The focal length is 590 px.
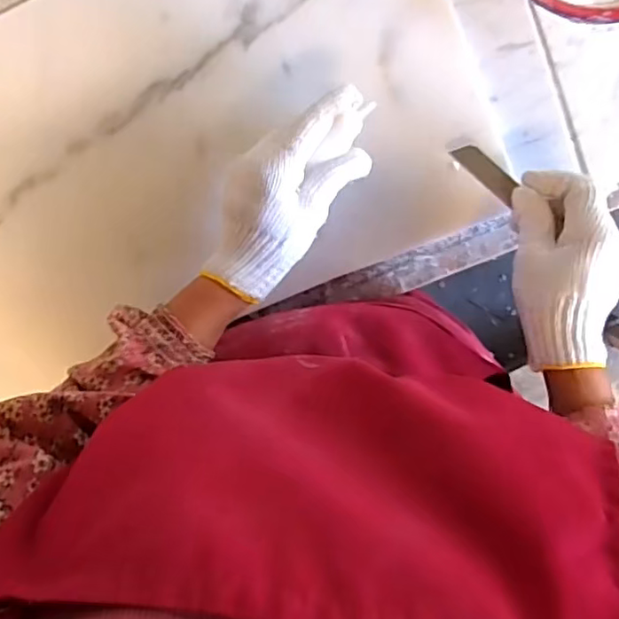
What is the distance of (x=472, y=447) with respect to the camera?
254mm

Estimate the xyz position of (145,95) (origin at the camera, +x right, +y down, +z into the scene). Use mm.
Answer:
(-136, -179, 469)

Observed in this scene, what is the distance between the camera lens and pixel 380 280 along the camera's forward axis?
1.713 ft

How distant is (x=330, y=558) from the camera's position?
0.203m

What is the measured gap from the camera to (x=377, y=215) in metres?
0.482

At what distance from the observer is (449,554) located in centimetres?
21.2

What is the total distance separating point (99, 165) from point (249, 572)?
39.0 centimetres

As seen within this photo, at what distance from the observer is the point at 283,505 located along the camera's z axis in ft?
0.720

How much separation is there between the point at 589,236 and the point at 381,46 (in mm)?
211

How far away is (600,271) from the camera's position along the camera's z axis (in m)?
0.410

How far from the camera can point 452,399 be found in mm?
284

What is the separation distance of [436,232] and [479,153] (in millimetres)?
75

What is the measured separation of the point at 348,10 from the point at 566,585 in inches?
16.26

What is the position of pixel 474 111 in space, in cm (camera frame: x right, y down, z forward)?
(13.1, -16.1, 47.0)

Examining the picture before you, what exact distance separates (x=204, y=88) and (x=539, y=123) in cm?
27.3

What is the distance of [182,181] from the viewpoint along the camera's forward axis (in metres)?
0.476

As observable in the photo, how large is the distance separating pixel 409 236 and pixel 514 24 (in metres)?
0.185

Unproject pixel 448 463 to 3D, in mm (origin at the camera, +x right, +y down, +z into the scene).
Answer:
(56, 62, 247)
